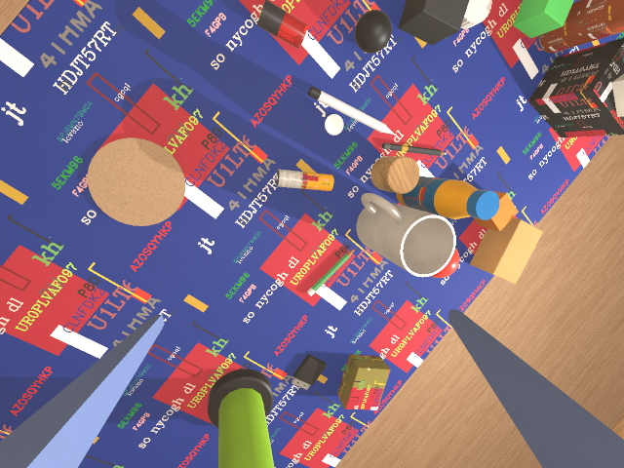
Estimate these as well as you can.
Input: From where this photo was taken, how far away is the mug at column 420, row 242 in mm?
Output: 403
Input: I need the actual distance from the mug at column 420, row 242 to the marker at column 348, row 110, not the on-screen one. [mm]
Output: 190
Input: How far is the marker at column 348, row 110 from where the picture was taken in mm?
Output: 383
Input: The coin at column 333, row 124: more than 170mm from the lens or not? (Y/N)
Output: Y
